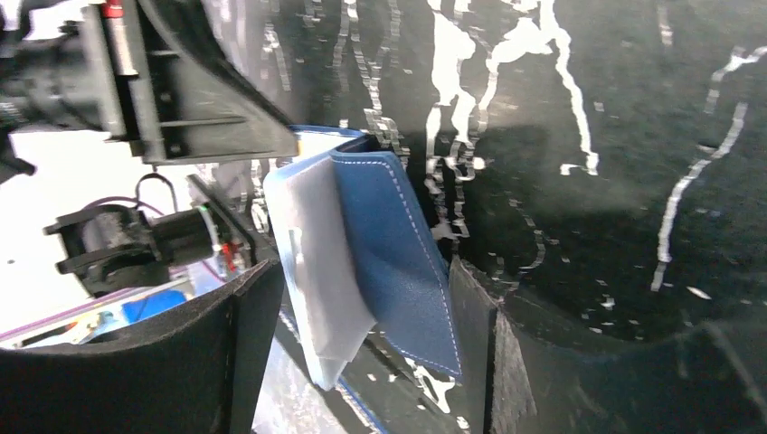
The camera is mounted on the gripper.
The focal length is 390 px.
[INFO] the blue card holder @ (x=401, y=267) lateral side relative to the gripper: Right
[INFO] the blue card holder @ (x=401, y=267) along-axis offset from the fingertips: 1 centimeter
